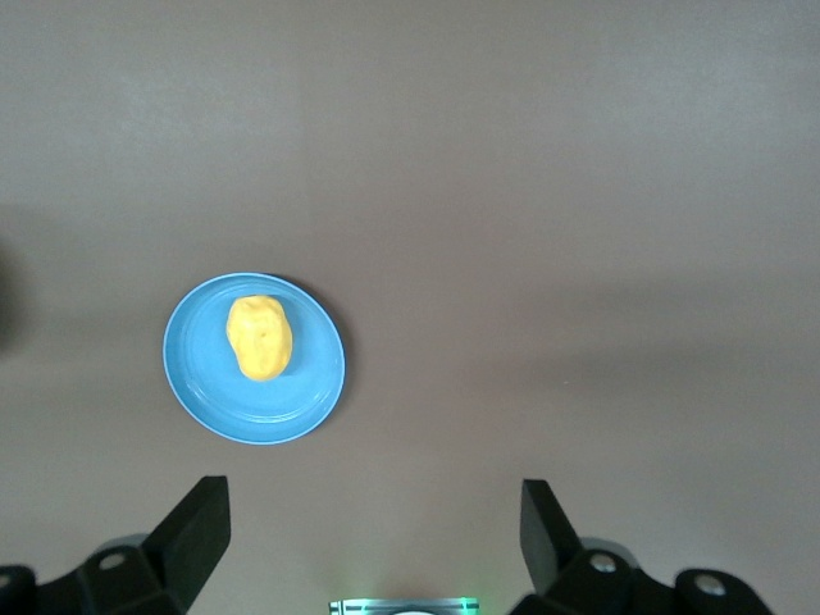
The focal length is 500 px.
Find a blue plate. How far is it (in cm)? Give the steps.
Position in the image: (274, 410)
Edge pixels: (164, 358), (344, 358)
Apparent size = 344 - 164 = 180 px
Real size ≈ 19.8 cm
Depth = focal length · real size / apparent size = 500 · 19.8 / 180 = 55.0 cm
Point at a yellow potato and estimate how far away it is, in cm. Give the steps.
Position in the image: (260, 336)
Edge pixels: (245, 297), (276, 375)
Apparent size = √((276 - 245)² + (375 - 297)²) = 84 px
Real size ≈ 8.7 cm
Depth = focal length · real size / apparent size = 500 · 8.7 / 84 = 51.8 cm
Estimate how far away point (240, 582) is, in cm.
63.6
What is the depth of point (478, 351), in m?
0.553
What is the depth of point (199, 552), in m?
0.128
